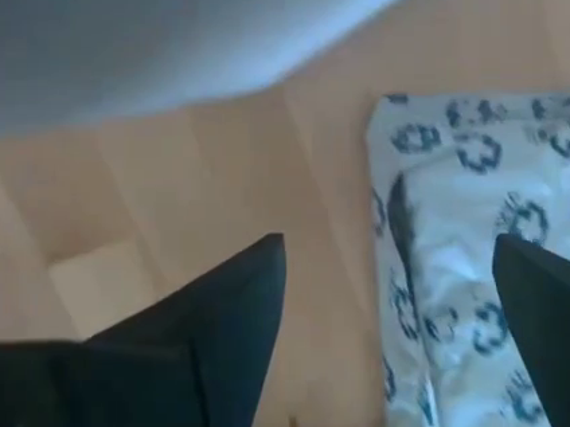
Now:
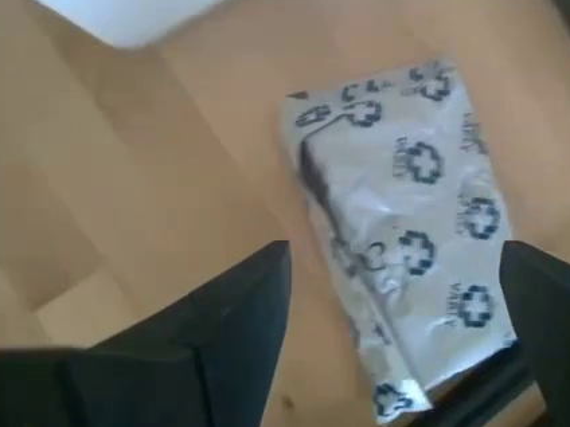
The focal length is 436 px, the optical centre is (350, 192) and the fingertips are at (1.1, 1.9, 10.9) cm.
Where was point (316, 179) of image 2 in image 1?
[403, 221]
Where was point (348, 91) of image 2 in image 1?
[456, 108]
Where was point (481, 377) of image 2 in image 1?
out of view
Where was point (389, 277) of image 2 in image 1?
[452, 351]
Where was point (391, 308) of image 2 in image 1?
[445, 385]
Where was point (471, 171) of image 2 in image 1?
out of view
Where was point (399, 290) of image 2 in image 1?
[459, 368]
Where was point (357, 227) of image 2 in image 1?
[433, 287]
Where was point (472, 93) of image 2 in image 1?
out of view
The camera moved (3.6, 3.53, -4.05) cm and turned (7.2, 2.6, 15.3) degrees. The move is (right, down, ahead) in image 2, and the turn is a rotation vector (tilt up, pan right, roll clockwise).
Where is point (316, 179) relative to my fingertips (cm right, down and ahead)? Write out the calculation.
Match in image 1: (403, 221)
Lens distortion: small
With the camera's turn undone = (403, 221) rotated by (-7.2, -2.6, -15.3) degrees = (397, 263)
Parallax in y = 263 - 179 = 84 px
Pixels from centre = 263 - 192 = 71 px
Depth = (focal length * move down - pixels from centre * move ahead) / parallax = (436 * 3.53 - 71 * (-4.05)) / 84 = (1539.08 - (-287.55)) / 84 = 1826.63 / 84 = 21.7 cm
Right of the camera = (x - centre x) * depth / focal length = (316 - 350) * 21.7 / 436 = -1.7 cm
Down from the camera = (y - centre y) * depth / focal length = (179 - 192) * 21.7 / 436 = -0.6 cm
Offset = (right, down, depth) - fingertips = (-1.7, -0.6, 21.7) - (1.1, 1.9, 10.9) = (-2.8, -2.5, 10.8) cm
Between the fingers? no
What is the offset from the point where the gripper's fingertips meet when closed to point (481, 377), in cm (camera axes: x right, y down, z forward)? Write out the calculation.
Match in image 1: out of view, so can't triangulate
Depth: about 26.1 cm
Right of the camera: about 8.0 cm
Down from the camera: about 11.2 cm
Offset = (right, down, depth) - fingertips = (8.0, 11.2, 26.1) - (1.1, 1.9, 10.9) = (6.9, 9.3, 15.2) cm
Between the fingers? no
